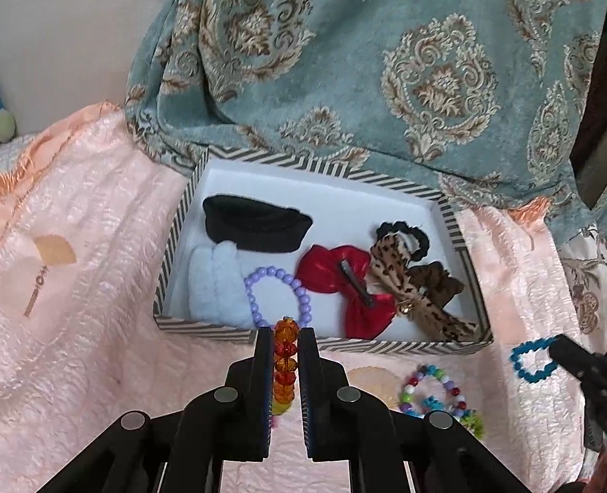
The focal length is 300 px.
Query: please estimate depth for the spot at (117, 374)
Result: 18.8 cm
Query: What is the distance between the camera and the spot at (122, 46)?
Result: 35.0 cm
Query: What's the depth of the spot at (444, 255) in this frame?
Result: 36.9 cm
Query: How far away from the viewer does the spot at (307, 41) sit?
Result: 33.8 cm
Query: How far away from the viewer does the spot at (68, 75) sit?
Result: 35.9 cm
